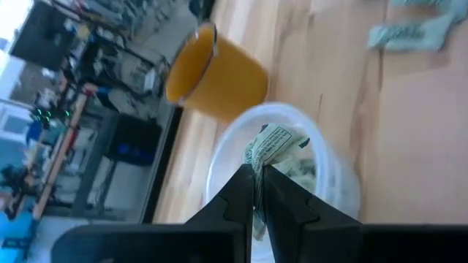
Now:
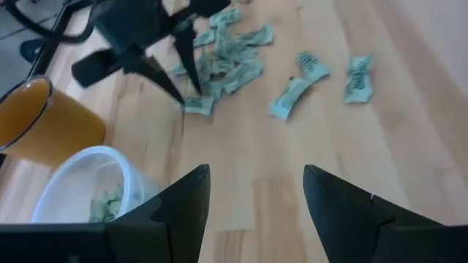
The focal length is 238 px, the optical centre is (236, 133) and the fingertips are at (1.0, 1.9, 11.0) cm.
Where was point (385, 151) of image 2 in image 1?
out of view
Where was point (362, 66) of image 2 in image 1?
out of view
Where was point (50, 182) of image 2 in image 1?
[224, 137]
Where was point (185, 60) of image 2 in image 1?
out of view
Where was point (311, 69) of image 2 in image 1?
out of view
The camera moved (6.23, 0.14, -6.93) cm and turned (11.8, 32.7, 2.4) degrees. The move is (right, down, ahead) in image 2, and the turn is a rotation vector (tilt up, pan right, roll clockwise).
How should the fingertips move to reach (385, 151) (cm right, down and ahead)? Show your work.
Same point in image 1: out of view, so can't triangulate
Depth ~ 21.9 cm
Right of the camera ~ 13.9 cm
Down from the camera ~ 1.7 cm
From the fingertips = (right, down, depth) - fingertips = (13.9, 1.7, 21.9) - (1.0, 1.9, 11.0) = (12.9, -0.2, 10.9) cm
Between the fingers? no
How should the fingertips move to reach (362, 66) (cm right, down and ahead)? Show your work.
Same point in image 1: out of view, so can't triangulate
Depth ~ 25.3 cm
Right of the camera ~ 13.6 cm
Down from the camera ~ -7.3 cm
From the fingertips = (right, down, depth) - fingertips = (13.6, -7.3, 25.3) - (1.0, 1.9, 11.0) = (12.6, -9.2, 14.3) cm
Between the fingers? no
